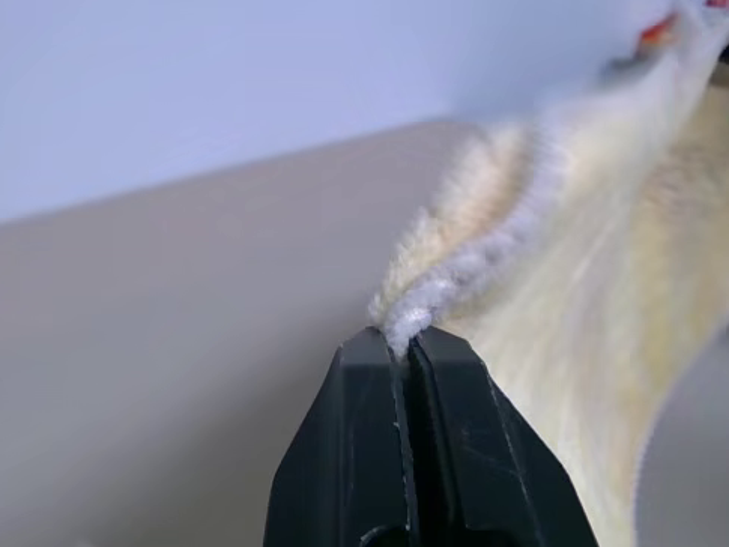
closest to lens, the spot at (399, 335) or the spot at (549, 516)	the spot at (549, 516)
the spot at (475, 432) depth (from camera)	0.07m
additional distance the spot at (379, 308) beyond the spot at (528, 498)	0.03m
